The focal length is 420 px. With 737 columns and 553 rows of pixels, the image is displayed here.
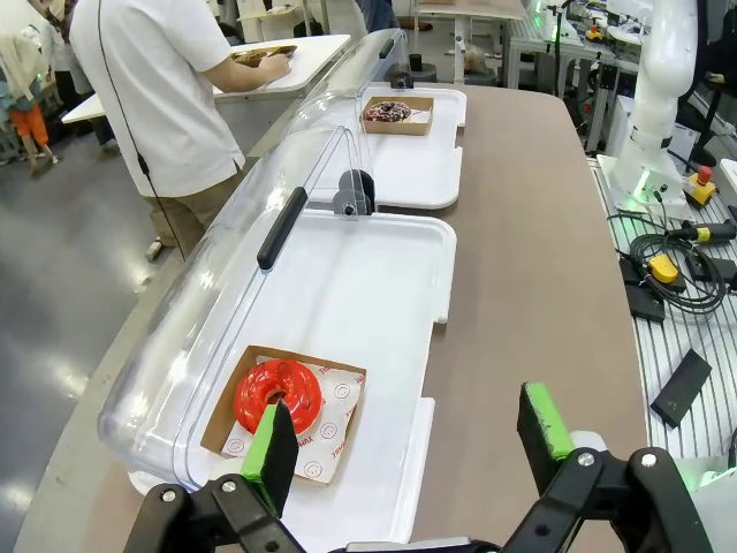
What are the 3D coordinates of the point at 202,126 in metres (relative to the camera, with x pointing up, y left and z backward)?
(0.366, 0.363, -0.867)

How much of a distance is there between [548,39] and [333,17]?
88.64 inches

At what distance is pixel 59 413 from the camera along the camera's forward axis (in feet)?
4.249

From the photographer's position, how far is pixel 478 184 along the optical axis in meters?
0.722

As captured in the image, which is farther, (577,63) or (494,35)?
(494,35)

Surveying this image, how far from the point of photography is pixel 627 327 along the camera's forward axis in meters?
0.491

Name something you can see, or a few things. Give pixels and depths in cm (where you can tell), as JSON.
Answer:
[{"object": "red glazed donut", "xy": [278, 395]}, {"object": "chocolate sprinkled donut", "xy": [387, 111], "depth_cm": 84.7}]

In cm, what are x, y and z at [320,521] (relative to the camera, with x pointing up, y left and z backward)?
(-21.2, 3.5, -33.4)

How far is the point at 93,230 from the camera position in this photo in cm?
203.2

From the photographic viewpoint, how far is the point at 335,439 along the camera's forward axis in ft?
1.280

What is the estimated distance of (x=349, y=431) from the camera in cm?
40.0

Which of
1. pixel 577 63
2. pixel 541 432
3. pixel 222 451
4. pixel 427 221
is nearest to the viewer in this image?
pixel 541 432

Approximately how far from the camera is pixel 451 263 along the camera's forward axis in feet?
1.769

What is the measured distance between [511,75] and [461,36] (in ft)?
1.292

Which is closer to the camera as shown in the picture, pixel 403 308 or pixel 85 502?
pixel 403 308

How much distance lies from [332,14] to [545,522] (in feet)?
13.470

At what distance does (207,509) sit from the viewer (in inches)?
3.34

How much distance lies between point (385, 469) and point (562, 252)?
1.405ft
